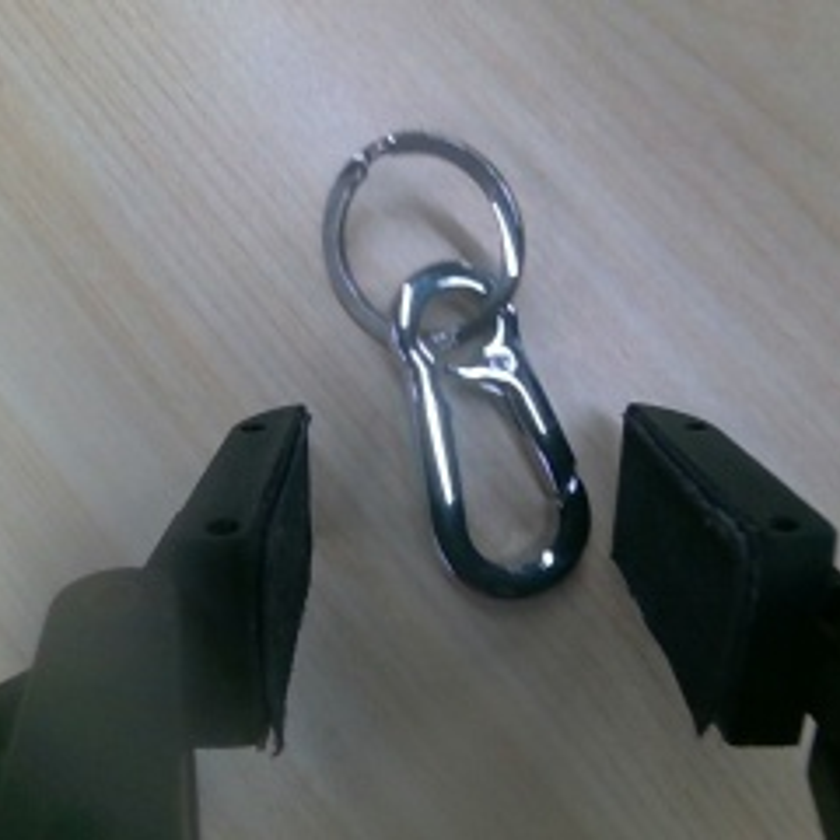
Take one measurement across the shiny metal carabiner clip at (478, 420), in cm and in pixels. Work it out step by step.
Real size ~ 5.0 cm
Opposite edges: (428, 267), (535, 590)
Size in pixels = sqrt((535 - 428)**2 + (590 - 267)**2) = 340 px
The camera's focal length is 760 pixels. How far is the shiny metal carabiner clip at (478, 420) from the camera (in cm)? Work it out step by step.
Distance = focal length * real size / size in pixels = 760 * 5.0 / 340 = 11.2 cm
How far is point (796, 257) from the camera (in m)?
0.113
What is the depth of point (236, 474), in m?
0.080
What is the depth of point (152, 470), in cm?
11.6
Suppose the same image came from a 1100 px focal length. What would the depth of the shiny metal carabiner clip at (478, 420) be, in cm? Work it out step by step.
Distance = focal length * real size / size in pixels = 1100 * 5.0 / 340 = 16.2 cm
